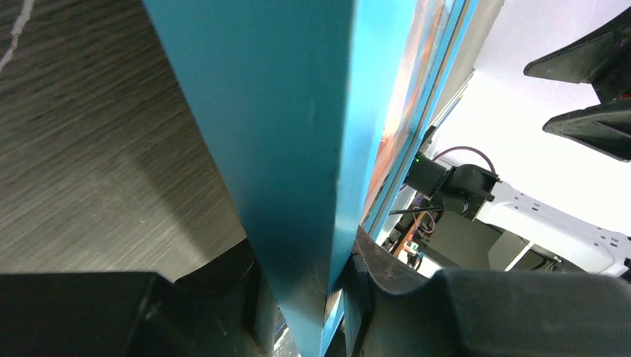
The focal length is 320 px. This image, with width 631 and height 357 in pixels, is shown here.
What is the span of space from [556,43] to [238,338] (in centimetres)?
75.5

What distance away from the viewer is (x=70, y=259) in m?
0.11

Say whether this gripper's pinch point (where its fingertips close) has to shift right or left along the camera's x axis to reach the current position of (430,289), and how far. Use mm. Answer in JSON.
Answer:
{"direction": "right", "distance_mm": 17}

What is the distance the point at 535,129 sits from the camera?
72.2 centimetres

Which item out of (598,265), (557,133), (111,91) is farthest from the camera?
(598,265)

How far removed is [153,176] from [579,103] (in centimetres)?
79.5

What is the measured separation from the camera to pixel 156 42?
3.86 inches

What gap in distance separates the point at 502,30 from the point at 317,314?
0.71 meters

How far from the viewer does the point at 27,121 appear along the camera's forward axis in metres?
0.08

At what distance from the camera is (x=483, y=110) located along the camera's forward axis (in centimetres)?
77.2

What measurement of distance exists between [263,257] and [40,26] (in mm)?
77

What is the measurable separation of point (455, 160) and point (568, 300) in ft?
3.12

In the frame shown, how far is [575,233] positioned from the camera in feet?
1.56

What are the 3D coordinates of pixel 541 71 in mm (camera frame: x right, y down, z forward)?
(248, -120, 349)

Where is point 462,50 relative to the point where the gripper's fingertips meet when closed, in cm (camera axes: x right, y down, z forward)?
(22.9, -21.9, 34.2)

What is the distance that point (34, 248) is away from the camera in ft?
0.33

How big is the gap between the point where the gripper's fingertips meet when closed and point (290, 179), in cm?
9.2

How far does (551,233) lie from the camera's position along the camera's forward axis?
48.7cm

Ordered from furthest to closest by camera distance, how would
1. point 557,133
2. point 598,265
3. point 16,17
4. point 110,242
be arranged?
1. point 598,265
2. point 557,133
3. point 110,242
4. point 16,17

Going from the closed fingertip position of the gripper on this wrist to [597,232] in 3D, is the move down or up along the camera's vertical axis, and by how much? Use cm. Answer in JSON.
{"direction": "down", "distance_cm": 6.0}

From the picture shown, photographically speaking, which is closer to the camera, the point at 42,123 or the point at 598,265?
the point at 42,123

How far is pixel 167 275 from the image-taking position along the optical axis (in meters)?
0.17

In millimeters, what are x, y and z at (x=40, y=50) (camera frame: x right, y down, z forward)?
(-66, -31, 76)

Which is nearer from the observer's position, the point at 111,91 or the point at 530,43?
the point at 111,91

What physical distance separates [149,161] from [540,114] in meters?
0.81

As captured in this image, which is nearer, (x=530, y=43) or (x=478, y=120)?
(x=530, y=43)

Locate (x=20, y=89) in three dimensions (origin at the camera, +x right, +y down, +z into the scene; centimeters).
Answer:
(-7.1, -2.2, 7.7)
